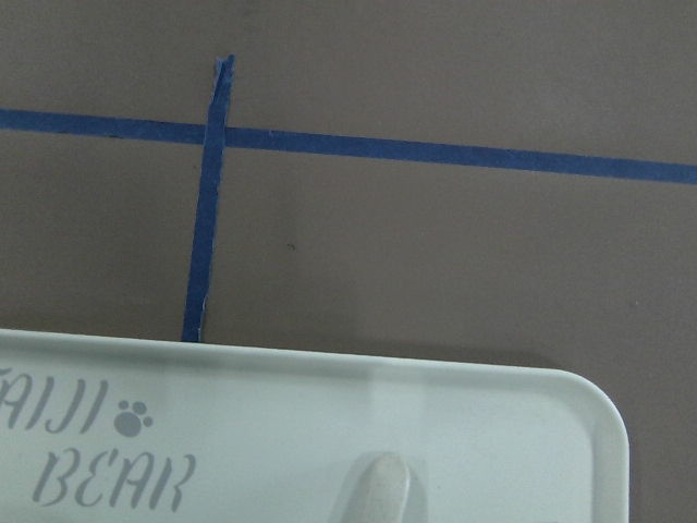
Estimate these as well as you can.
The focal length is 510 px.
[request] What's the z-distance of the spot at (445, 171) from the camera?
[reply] ~24.4 cm
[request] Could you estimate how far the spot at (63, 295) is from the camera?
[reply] ~22.6 cm
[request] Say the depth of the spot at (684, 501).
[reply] ~22.8 cm
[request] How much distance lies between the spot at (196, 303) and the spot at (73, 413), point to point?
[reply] ~6.9 cm
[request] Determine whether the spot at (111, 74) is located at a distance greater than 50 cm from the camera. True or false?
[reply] false
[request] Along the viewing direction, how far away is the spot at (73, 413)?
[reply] ~21.7 cm
